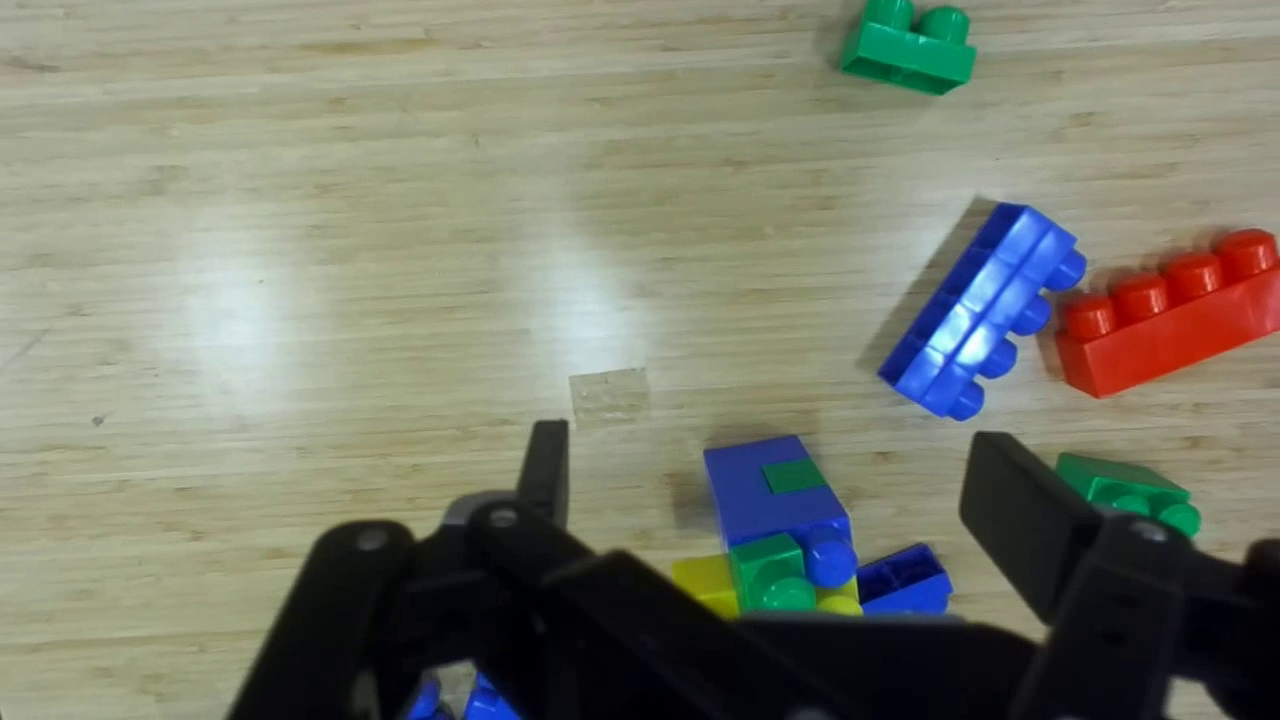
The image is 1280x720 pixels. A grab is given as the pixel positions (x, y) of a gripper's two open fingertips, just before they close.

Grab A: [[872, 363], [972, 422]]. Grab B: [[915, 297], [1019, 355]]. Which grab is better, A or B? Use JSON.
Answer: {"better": "B", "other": "off_balance"}

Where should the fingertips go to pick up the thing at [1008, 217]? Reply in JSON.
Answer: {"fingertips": [[926, 282], [1024, 346]]}

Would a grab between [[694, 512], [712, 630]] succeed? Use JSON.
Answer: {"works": false, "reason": "misses"}

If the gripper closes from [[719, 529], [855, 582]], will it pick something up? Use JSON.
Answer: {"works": false, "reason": "slips"}

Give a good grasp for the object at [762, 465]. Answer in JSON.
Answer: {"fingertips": [[722, 592], [855, 519]]}

